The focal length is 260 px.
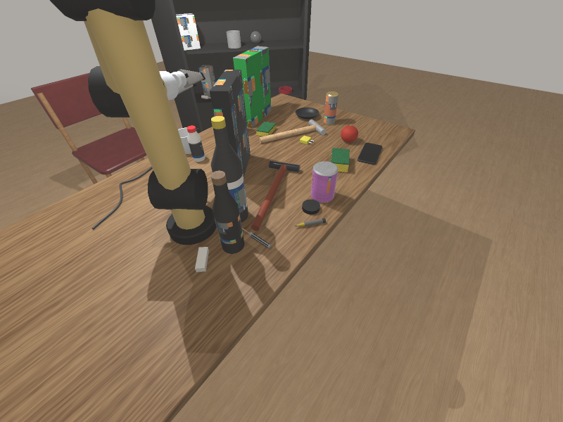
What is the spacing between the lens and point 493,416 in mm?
1060

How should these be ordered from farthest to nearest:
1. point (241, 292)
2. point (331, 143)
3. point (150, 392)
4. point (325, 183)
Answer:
point (331, 143)
point (325, 183)
point (241, 292)
point (150, 392)

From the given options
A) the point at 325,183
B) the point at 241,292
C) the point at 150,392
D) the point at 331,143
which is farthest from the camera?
the point at 331,143

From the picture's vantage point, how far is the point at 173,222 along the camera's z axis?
72.7cm

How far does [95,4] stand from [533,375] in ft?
6.155

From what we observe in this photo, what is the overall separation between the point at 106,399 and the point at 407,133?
1.280 metres

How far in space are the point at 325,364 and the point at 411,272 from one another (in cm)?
74.2

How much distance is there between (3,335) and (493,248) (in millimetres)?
2219

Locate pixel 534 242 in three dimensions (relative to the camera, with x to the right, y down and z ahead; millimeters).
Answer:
(1629, 202, 1700)

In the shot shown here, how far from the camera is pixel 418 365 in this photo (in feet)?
3.927

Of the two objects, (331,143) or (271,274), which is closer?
(271,274)

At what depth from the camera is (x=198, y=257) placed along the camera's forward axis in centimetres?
66.4

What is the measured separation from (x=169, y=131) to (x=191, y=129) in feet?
1.414

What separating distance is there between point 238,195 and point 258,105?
0.665 meters

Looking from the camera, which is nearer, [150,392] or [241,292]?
[150,392]

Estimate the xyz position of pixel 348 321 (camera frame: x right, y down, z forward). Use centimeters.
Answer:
(33.9, 56.5, 134.5)

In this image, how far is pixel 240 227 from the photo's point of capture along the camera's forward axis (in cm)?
65.3

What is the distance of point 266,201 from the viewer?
80.0cm

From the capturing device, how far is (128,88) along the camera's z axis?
0.451 meters

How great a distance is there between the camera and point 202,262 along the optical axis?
0.652 metres

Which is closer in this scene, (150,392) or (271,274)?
(150,392)

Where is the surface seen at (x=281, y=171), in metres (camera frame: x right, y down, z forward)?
(-0.001, -0.137, 0.913)

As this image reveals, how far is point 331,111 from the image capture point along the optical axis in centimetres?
116.9
